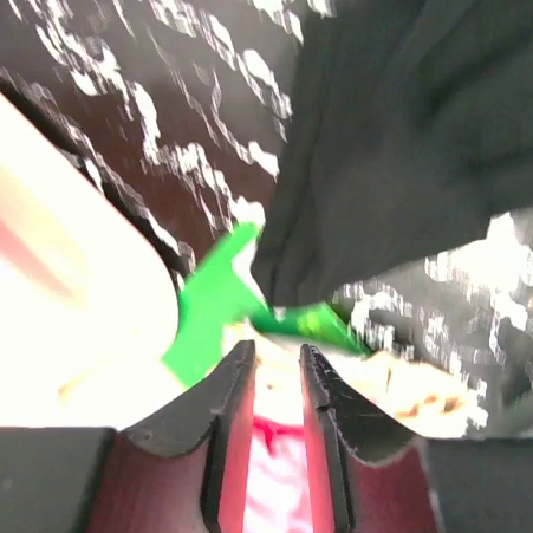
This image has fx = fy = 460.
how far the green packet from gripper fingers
0.345 m

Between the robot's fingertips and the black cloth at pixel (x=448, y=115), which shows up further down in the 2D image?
the robot's fingertips

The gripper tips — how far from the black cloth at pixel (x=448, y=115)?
0.269 m

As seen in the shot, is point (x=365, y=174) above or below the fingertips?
above

